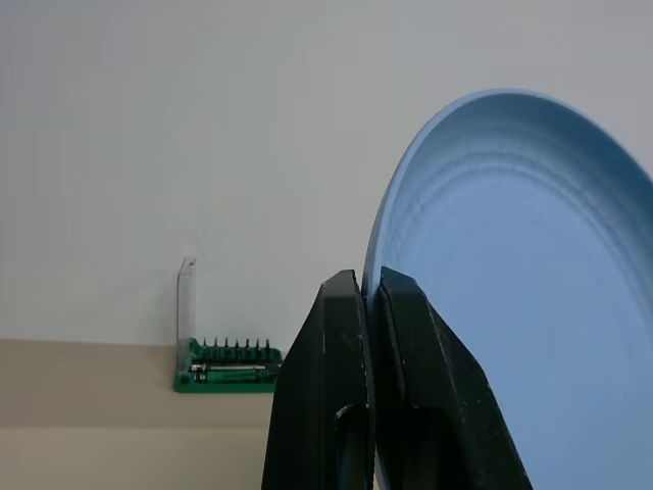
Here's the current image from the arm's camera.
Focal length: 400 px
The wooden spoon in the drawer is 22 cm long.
How far is the spot at pixel (357, 334) from where the picture was taken?
It's 6.8 cm away.

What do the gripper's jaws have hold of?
A light blue plate

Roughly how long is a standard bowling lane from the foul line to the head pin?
It is about 18.3 metres, or 60 feet, long.

Camera-to-green bit holder @ (227, 371) range?
Looks like 57.4 cm.

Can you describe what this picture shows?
A dark gripper pinches the rim of a light blue plate, with an open green screwdriver bit set behind it against a pale wall.

depth of the spot at pixel (447, 169)
Its depth is about 13.8 cm.

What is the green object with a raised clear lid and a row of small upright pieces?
A screwdriver bit set

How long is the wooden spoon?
The wooden spoon is 22 cm long.

